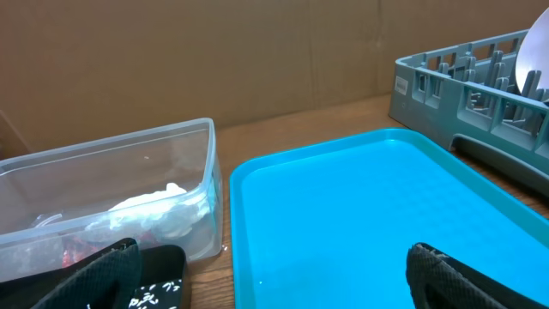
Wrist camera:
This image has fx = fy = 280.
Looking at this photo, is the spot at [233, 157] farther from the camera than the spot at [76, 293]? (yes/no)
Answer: yes
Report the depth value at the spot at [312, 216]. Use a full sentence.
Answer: The camera is separated from the spot at [312, 216] by 33.7 centimeters.
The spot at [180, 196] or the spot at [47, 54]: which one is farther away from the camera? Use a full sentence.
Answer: When the spot at [180, 196] and the spot at [47, 54] are compared by camera distance, the farther is the spot at [47, 54].
